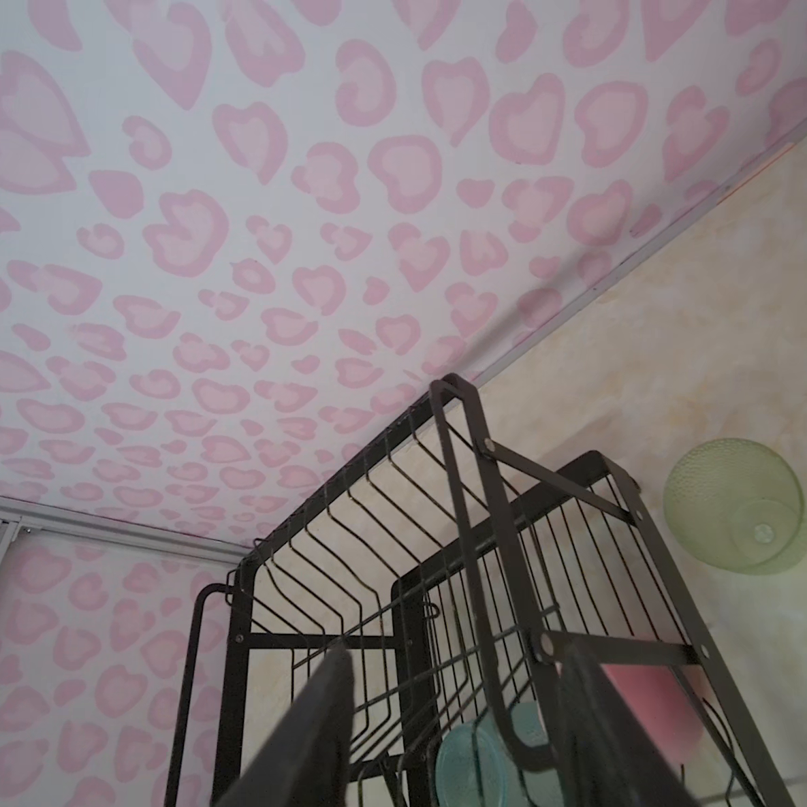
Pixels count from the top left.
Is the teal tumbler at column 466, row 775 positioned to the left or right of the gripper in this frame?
Right
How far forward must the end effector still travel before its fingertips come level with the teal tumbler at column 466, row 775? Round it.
10 centimetres
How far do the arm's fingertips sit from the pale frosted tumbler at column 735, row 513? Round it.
26 centimetres
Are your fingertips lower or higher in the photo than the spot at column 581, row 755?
Higher
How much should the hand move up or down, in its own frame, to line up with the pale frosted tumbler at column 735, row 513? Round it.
9 centimetres down
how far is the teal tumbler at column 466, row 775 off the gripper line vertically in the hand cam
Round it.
25 centimetres down
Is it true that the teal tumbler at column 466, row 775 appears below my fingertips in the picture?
Yes
